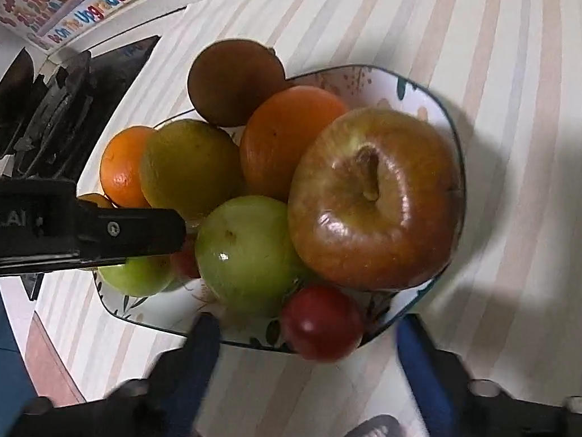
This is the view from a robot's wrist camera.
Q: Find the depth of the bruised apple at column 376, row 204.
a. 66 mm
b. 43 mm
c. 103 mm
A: c. 103 mm
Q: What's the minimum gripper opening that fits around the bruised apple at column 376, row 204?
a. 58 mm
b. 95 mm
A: a. 58 mm
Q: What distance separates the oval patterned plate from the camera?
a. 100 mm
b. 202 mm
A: b. 202 mm
